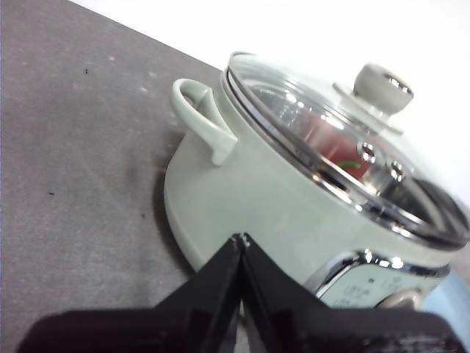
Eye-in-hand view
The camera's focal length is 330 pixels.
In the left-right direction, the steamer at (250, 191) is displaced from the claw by 0.006 m to the right.
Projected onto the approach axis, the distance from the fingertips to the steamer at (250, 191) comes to 0.080 m.
